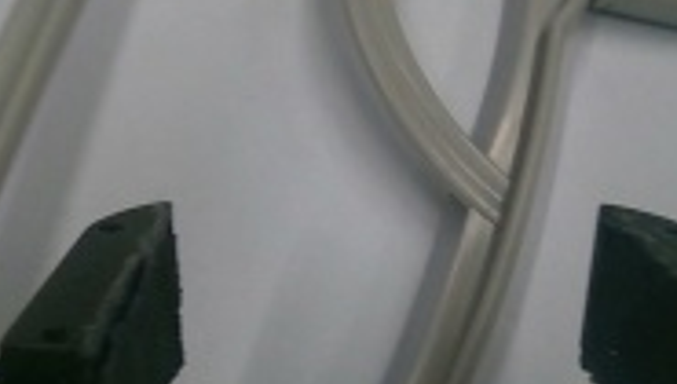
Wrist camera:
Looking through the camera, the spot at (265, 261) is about 14.3 cm away.
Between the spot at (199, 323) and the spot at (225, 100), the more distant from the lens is the spot at (225, 100).
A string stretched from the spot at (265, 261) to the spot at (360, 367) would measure 2.6 cm.
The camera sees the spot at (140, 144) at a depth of 15.3 cm.
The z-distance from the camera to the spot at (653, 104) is 16.6 cm.
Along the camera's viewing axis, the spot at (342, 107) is 16.0 cm out.
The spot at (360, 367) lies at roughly 13.5 cm from the camera.
